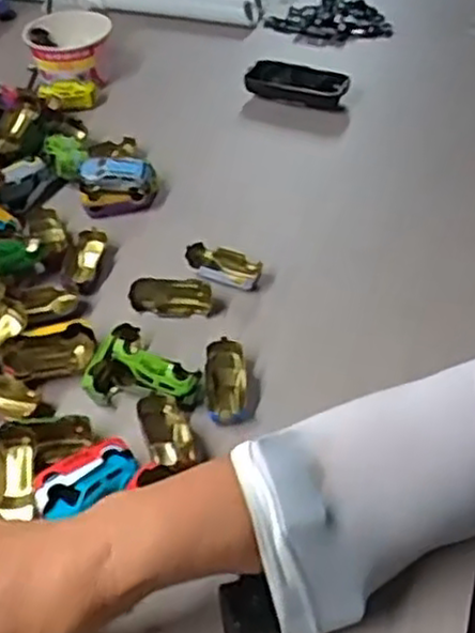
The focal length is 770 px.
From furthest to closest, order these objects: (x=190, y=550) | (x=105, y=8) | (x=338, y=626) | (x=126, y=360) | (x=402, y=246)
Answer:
(x=105, y=8), (x=402, y=246), (x=126, y=360), (x=338, y=626), (x=190, y=550)

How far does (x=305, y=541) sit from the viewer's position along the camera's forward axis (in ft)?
1.256

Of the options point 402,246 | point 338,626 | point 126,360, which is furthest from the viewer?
point 402,246

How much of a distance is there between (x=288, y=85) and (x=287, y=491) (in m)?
0.506

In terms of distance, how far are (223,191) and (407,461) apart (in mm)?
376

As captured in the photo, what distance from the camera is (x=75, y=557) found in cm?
35.9

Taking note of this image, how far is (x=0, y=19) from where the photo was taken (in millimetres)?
991

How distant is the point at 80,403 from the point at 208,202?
24.3 centimetres

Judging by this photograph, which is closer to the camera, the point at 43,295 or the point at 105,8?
the point at 43,295

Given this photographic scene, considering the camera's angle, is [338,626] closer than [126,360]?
Yes

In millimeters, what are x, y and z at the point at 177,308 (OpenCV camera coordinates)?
(-48, -7, 609)

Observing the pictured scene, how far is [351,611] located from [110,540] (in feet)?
0.433

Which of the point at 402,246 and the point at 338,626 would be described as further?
the point at 402,246

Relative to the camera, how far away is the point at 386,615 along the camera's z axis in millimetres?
419

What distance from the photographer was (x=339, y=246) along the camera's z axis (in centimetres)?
70.3

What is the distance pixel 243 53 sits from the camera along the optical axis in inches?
34.37

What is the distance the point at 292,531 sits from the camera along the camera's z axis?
0.378 m

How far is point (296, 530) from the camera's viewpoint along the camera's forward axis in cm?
37.8

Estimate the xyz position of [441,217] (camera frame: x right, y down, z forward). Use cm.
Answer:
(18.6, -9.1, 70.7)

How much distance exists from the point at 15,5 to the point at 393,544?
2.921 ft

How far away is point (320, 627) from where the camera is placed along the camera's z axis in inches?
16.01

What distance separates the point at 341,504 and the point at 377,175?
44.4cm

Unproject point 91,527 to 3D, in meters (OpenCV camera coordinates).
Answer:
(-0.069, 0.099, 0.372)
